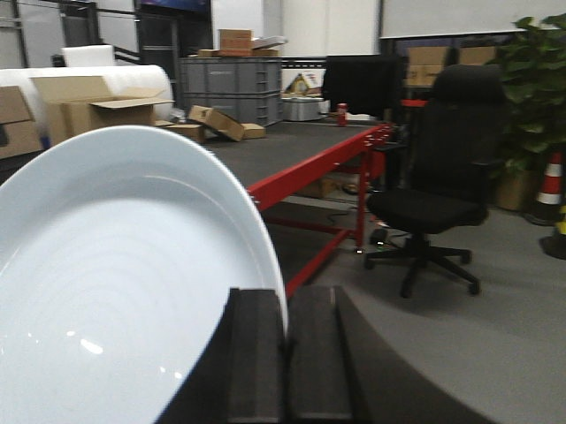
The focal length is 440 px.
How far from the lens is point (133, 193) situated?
0.190 m

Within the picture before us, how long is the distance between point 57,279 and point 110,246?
0.087 feet

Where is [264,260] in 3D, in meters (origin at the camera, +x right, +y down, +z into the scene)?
(-0.006, 0.022, 0.150)

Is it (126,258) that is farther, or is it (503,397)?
(503,397)

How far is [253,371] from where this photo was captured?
0.084 m

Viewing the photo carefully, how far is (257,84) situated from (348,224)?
113.1cm

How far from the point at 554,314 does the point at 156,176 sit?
230.1cm

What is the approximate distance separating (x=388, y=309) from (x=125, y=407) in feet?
6.864

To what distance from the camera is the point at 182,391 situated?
0.259ft

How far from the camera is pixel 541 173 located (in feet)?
9.792

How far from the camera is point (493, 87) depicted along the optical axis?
2214 mm

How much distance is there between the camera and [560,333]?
6.149ft

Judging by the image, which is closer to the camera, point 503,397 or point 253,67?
point 503,397

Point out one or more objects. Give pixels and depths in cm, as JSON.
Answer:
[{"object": "plate", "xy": [115, 274], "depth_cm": 18.0}]

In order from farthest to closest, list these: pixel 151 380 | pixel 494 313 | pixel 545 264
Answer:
1. pixel 545 264
2. pixel 494 313
3. pixel 151 380

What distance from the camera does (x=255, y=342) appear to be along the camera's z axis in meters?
0.092

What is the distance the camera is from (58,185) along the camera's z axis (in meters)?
0.193

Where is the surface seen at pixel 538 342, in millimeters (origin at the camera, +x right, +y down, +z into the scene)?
(1068, 608, 1833)
